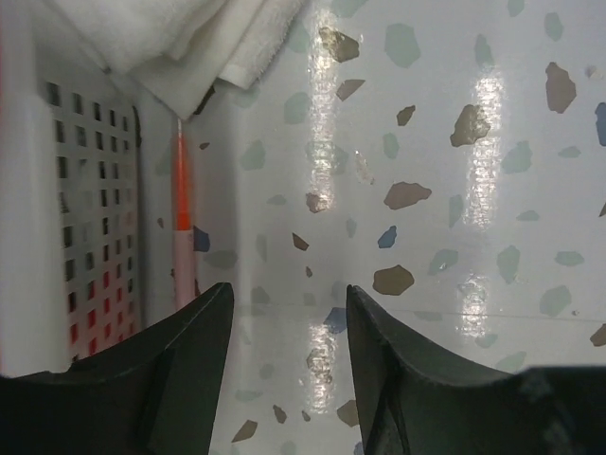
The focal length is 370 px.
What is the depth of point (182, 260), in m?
0.182
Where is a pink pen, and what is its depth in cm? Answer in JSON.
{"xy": [184, 256], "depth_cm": 18.1}
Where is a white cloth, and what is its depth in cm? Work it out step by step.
Location: (261, 42)
Endpoints: (247, 30), (278, 48)
Size in pixels = √((278 − 247)² + (48 − 30)²) = 36 px
Physical size ≈ 1.5 cm
Depth = focal length × physical size / size in pixels = 370 × 1.5 / 36 = 15.4 cm
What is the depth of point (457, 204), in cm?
16.7
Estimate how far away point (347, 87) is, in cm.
16.7
